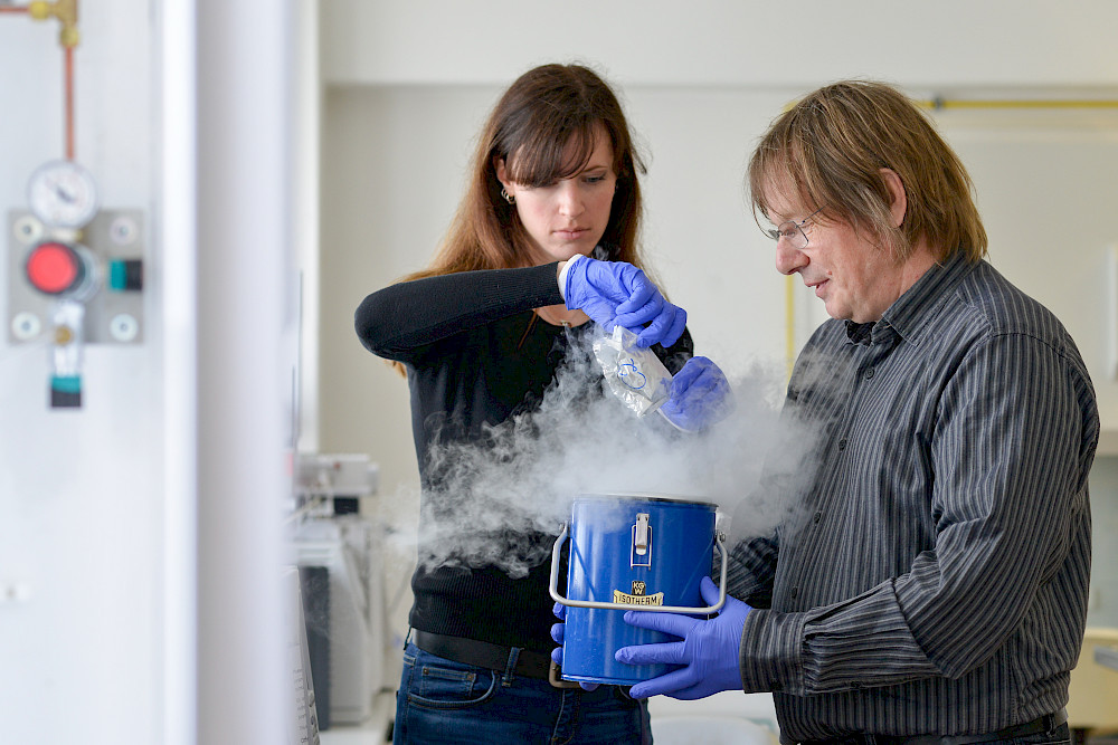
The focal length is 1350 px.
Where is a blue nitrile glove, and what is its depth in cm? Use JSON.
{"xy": [692, 651], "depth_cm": 138.1}
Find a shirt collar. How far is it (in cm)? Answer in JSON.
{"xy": [912, 306], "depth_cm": 147.7}
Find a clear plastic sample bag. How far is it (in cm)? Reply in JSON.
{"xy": [632, 370], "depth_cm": 150.6}
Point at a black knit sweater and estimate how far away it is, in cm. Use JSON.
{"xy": [466, 398], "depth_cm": 161.1}
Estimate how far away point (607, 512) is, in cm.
137.9
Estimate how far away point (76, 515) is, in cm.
112.2
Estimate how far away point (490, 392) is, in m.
1.606
